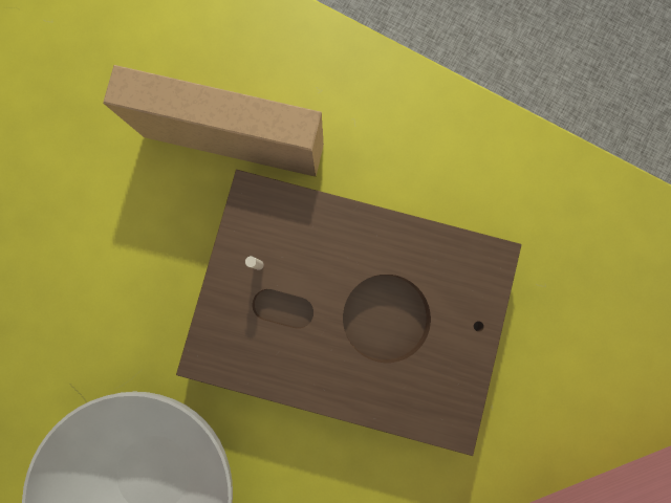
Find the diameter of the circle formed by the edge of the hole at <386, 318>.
5 cm.
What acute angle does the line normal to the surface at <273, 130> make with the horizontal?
90 degrees.
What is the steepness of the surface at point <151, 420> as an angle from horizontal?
34 degrees.
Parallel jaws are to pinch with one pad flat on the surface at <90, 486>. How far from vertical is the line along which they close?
35 degrees.
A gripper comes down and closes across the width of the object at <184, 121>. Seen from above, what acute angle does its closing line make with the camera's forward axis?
13 degrees.
